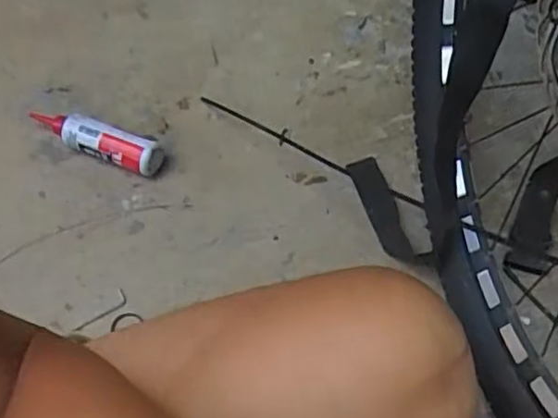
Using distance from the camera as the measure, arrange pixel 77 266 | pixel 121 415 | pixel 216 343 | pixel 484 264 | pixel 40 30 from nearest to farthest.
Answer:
pixel 121 415, pixel 216 343, pixel 484 264, pixel 77 266, pixel 40 30

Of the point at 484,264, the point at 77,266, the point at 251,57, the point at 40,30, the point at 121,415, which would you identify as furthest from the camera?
the point at 40,30

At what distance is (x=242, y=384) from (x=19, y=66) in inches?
27.15

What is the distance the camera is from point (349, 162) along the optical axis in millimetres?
787

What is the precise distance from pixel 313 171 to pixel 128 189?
0.22 metres

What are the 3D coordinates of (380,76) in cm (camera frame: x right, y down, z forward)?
(13.6, -17.8, 86.7)

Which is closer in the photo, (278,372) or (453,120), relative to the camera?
(278,372)

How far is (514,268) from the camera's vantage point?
2.250 feet

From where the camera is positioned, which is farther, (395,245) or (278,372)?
(395,245)

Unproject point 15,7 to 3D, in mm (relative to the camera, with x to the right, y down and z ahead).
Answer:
(-402, -307, 992)

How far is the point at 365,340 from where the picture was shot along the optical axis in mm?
363

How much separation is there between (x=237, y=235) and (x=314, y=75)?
273mm

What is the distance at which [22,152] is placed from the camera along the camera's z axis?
778 millimetres

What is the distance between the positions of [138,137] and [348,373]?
0.46 metres

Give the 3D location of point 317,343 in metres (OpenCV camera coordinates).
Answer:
(0.022, 0.076, 0.365)

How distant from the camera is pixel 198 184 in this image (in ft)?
2.52

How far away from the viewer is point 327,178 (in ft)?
2.46

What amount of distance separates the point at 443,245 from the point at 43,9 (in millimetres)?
697

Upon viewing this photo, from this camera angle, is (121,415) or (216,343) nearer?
(121,415)

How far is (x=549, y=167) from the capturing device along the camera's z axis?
67.3 cm

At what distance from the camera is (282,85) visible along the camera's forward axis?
0.89 m

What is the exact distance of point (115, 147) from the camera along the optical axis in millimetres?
760

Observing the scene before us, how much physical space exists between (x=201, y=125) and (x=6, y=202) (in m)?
0.24
